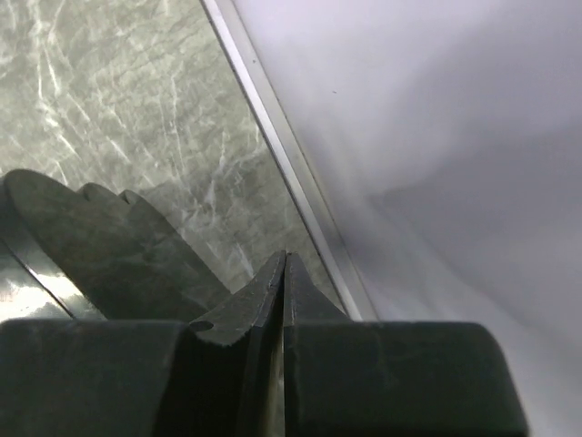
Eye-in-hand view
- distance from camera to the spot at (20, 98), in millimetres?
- 274 mm
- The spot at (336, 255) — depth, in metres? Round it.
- 0.31 m
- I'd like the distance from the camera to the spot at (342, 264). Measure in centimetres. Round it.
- 31 cm
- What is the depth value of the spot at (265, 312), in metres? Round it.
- 0.09 m
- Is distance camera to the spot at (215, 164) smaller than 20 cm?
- No
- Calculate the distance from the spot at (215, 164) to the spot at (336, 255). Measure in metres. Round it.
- 0.13 m
